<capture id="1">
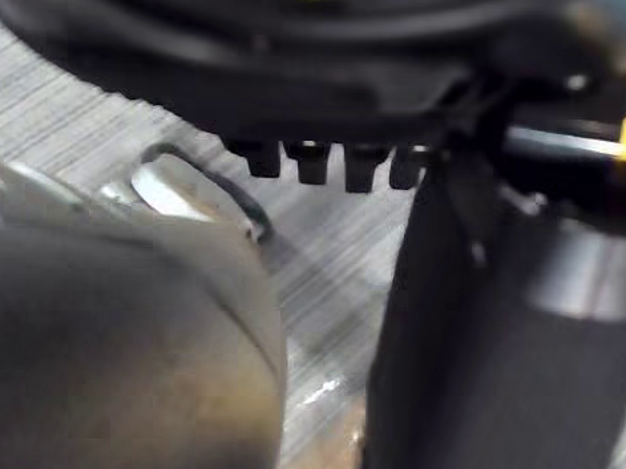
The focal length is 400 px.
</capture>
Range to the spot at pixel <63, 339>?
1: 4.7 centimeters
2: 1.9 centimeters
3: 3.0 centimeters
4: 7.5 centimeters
4
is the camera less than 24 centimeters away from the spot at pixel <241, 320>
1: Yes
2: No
1
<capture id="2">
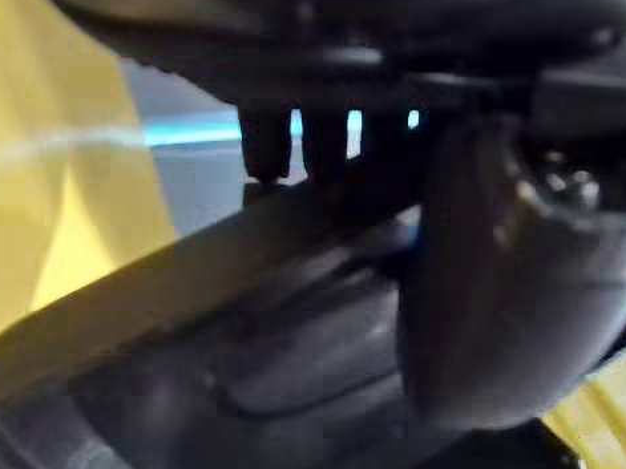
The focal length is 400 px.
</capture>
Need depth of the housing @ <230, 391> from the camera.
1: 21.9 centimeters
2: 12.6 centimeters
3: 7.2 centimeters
2
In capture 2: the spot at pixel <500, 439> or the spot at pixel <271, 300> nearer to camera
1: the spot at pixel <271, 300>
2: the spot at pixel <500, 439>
1
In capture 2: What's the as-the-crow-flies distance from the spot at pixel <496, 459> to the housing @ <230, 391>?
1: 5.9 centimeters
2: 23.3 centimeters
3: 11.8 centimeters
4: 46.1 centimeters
3
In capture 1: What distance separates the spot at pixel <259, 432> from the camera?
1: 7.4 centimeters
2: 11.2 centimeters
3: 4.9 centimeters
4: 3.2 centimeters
2
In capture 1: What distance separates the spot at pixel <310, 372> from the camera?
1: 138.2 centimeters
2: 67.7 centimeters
2
